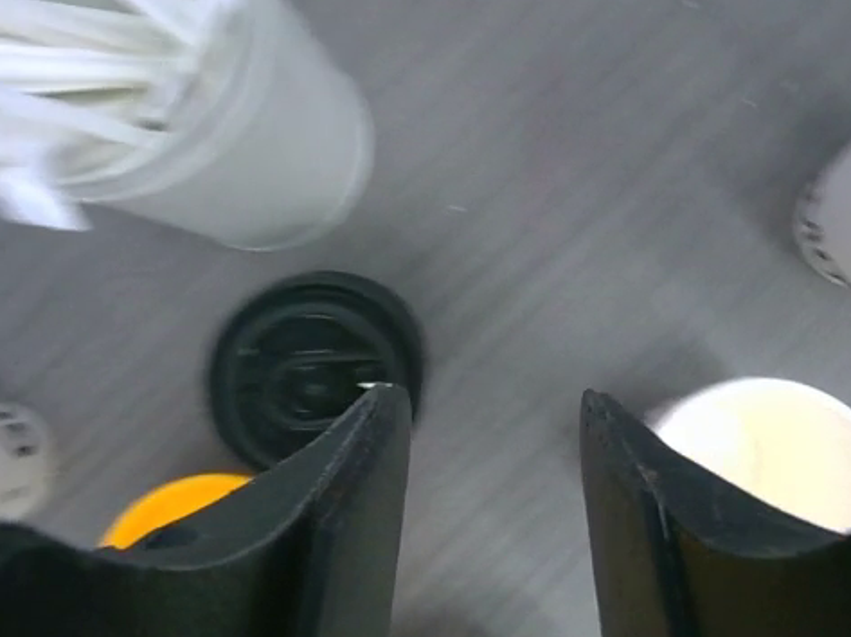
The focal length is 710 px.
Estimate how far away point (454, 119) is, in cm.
35.1
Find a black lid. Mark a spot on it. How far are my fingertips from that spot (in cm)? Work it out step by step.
Where the fingertips would meet: pixel (493, 402), depth ≈ 14.9 cm
Black lid: pixel (301, 351), depth ≈ 27.5 cm
Forward = object depth - fingertip depth = 27.5 - 14.9 = 12.6 cm
Right of the fingertips ≈ -7.8 cm
Down from the fingertips ≈ -0.4 cm
Straight-line distance = sqrt(forward^2 + right^2 + down^2) = sqrt(12.6^2 + (-7.8)^2 + (-0.4)^2) = 14.8 cm
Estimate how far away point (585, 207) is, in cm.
34.7
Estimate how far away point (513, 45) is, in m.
0.352
